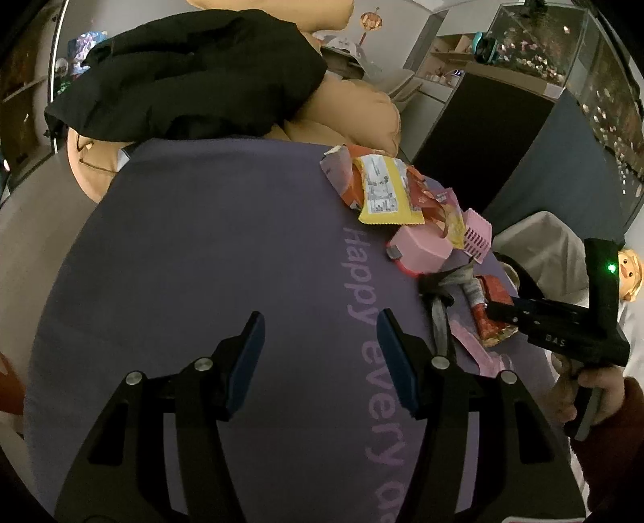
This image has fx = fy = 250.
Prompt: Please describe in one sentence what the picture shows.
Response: An open black gripper is positioned over a table with a greyish-purple cover, on which snack packets and pink items are gathered, while a hand at the right holds a black device with a green light and a dark garment lies on a tan seat behind.

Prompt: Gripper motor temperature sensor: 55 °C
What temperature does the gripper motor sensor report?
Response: The gripper motor sensor reports 55 °C.

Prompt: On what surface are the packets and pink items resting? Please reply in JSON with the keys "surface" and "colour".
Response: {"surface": "cloth-covered table", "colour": "greyish purple"}

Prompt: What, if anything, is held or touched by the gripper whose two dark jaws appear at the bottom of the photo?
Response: The gripper's jaws are open and hold nothing.

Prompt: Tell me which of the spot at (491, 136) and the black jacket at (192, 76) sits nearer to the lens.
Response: black jacket

